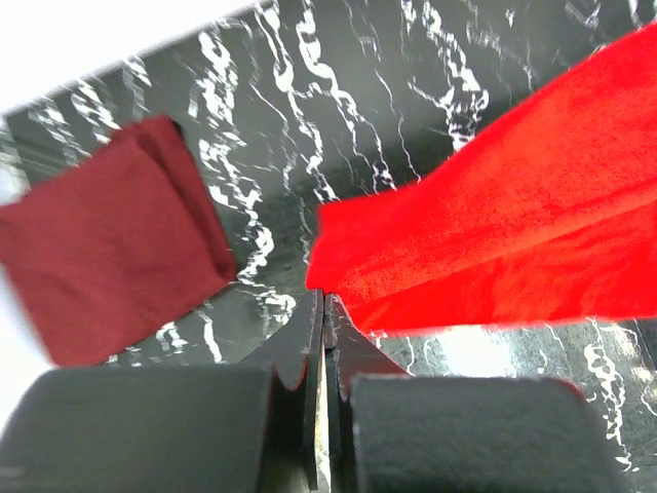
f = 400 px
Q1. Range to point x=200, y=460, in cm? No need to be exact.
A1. Point x=200, y=460 is at a depth of 3 centimetres.

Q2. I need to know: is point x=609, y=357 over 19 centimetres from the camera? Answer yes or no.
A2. yes

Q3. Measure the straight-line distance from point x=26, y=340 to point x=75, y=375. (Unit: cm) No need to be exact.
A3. The distance separating point x=26, y=340 and point x=75, y=375 is roughly 53 centimetres.

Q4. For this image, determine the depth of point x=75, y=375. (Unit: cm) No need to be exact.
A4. The range from the camera to point x=75, y=375 is 3 centimetres.

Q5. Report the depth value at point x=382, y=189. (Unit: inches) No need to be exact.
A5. The range from the camera to point x=382, y=189 is 18 inches.

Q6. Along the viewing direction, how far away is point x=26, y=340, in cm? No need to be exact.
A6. Point x=26, y=340 lies at roughly 44 centimetres from the camera.

